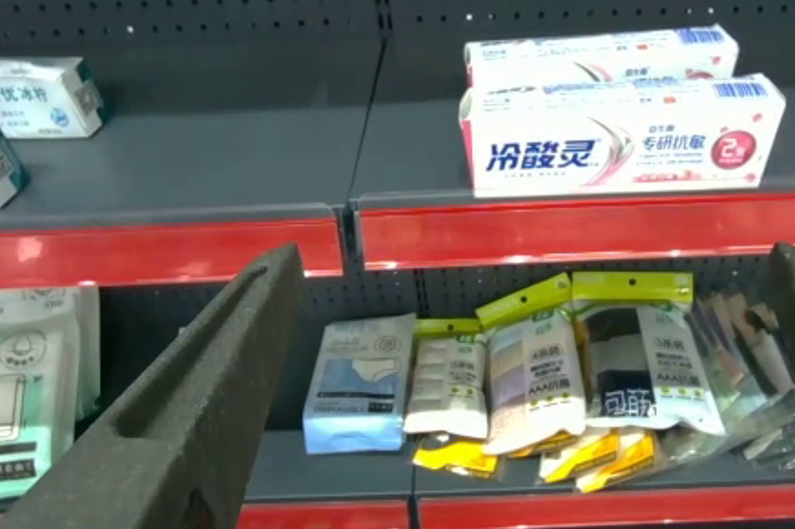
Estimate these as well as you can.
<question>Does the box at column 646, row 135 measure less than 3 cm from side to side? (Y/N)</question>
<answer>N</answer>
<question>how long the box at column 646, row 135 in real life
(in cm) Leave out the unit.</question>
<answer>18.1</answer>
